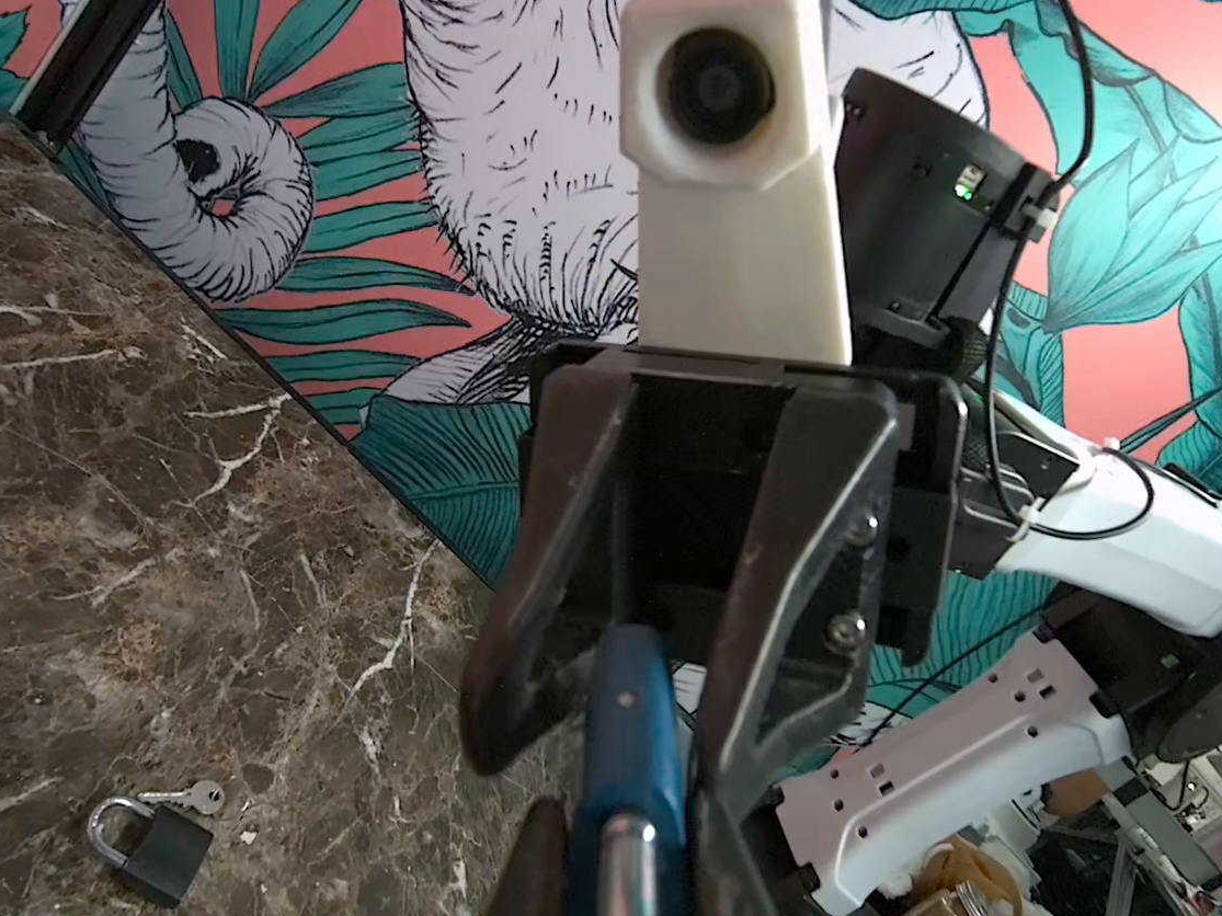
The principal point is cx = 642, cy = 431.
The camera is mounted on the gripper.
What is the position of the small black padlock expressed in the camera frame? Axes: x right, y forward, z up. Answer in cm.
(-19.9, 31.7, -18.3)
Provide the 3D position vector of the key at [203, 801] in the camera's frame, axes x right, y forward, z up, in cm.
(-20.5, 36.0, -17.6)
